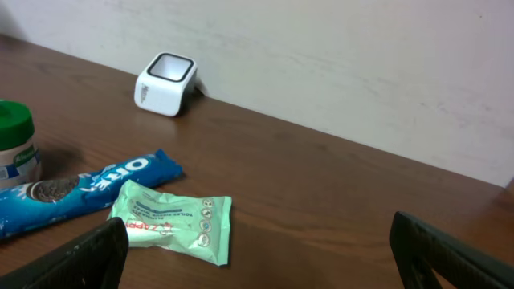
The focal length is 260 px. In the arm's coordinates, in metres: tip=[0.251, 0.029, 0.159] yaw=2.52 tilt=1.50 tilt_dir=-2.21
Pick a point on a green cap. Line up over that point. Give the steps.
Green cap: at (17, 125)
Spot straight below the gripper: below the image
Gap right in the image ≈ -0.214 m
Gap up in the image ≈ 0.155 m
Image right, in the arm's axes = (cos(yaw), sin(yaw)) = (cos(2.52), sin(2.52)) = (-0.813, 0.582)
Image up, in the arm's axes = (-sin(yaw), cos(yaw)) = (-0.582, -0.813)
Move = gap right * image right + gap up * image up = -0.214 * (-0.813, 0.582) + 0.155 * (-0.582, -0.813) = (0.084, -0.251) m
Goal = tip + move = (0.251, 0.029) + (0.084, -0.251) = (0.335, -0.222) m
Distance to move = sqrt(0.084^2 + (-0.251)^2) = 0.265 m
Lined up to begin with (within 0.02 m)? 0.265 >= 0.02, so no
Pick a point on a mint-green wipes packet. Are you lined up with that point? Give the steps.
Mint-green wipes packet: at (181, 224)
Spot straight below the gripper: below the image
Gap right in the image ≈ -0.045 m
Gap up in the image ≈ 0.121 m
Image right, in the arm's axes = (cos(yaw), sin(yaw)) = (cos(2.52), sin(2.52)) = (-0.813, 0.582)
Image up, in the arm's axes = (-sin(yaw), cos(yaw)) = (-0.582, -0.813)
Move = gap right * image right + gap up * image up = -0.045 * (-0.813, 0.582) + 0.121 * (-0.582, -0.813) = (-0.034, -0.125) m
Goal = tip + move = (0.251, 0.029) + (-0.034, -0.125) = (0.217, -0.096) m
Distance to move = sqrt((-0.034)^2 + (-0.125)^2) = 0.130 m
Lined up (within 0.02 m)? 0.130 >= 0.02, so no
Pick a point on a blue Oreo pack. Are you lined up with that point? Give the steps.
Blue Oreo pack: at (45, 201)
Spot straight below the gripper: below the image
Gap right in the image ≈ -0.175 m
Gap up in the image ≈ 0.122 m
Image right, in the arm's axes = (cos(yaw), sin(yaw)) = (cos(2.52), sin(2.52)) = (-0.813, 0.582)
Image up, in the arm's axes = (-sin(yaw), cos(yaw)) = (-0.582, -0.813)
Move = gap right * image right + gap up * image up = -0.175 * (-0.813, 0.582) + 0.122 * (-0.582, -0.813) = (0.071, -0.201) m
Goal = tip + move = (0.251, 0.029) + (0.071, -0.201) = (0.322, -0.172) m
Distance to move = sqrt(0.071^2 + (-0.201)^2) = 0.213 m
Lined up (within 0.02 m)? 0.213 >= 0.02, so no
